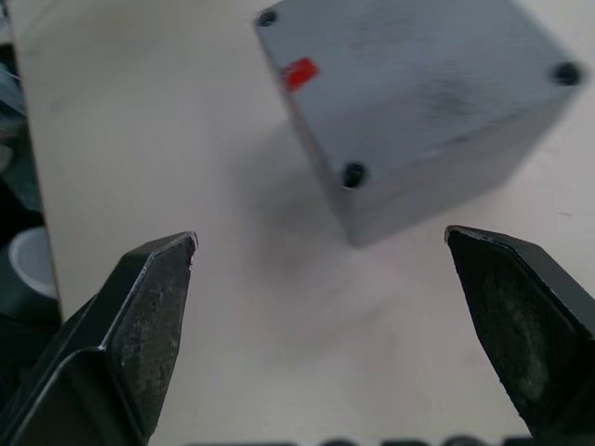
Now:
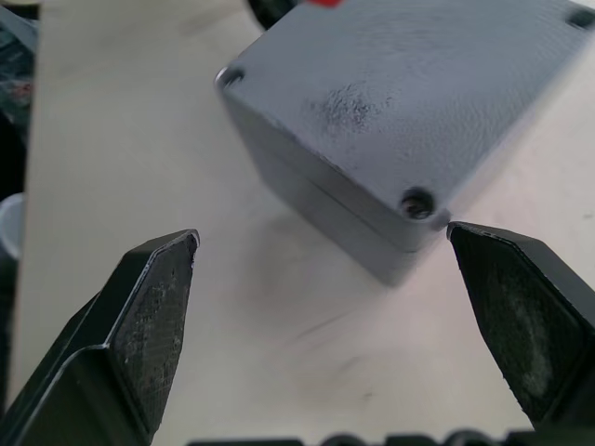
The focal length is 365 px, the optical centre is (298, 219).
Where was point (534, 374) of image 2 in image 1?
on the gripper
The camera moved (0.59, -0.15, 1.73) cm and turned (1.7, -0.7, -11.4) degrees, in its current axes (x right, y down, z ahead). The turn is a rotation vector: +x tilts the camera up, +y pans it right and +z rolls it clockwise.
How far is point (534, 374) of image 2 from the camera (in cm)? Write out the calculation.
Same point in image 1: it moves with the camera, so can't triangulate
Estimated depth ≈ 6.8 cm
